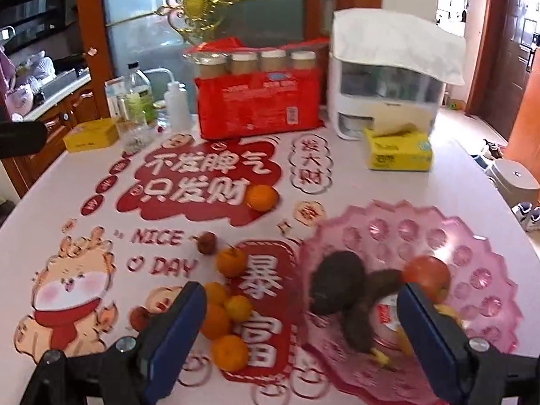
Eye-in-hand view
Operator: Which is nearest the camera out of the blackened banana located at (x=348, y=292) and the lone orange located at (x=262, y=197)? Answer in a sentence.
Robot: The nearer to the camera, of the blackened banana located at (x=348, y=292) and the lone orange located at (x=262, y=197), is the blackened banana.
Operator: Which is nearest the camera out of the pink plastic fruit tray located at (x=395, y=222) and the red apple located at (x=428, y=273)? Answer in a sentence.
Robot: The nearer to the camera, of the pink plastic fruit tray located at (x=395, y=222) and the red apple located at (x=428, y=273), is the red apple.
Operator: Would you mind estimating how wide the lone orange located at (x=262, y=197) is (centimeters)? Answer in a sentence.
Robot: To fit around the lone orange located at (x=262, y=197), the fingers should spread 5.5 cm.
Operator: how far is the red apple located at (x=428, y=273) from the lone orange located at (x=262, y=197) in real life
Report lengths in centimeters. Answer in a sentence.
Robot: The segment joining the lone orange located at (x=262, y=197) and the red apple located at (x=428, y=273) has a length of 26.8 cm.
